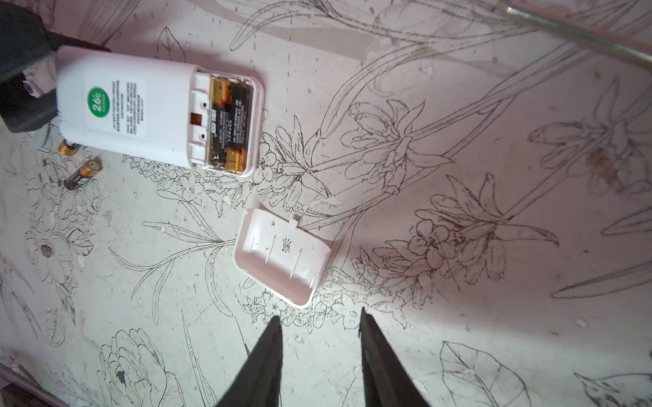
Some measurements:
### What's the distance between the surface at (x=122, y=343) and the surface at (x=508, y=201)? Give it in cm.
~32.3 cm

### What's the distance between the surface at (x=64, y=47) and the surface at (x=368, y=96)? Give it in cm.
~18.3 cm

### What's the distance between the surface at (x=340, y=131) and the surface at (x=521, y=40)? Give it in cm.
~7.9 cm

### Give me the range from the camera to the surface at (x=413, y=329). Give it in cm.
I'd say 11.9 cm.

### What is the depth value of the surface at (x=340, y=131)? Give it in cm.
About 12.0 cm.

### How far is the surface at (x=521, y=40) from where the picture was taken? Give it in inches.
Maybe 3.5 in.

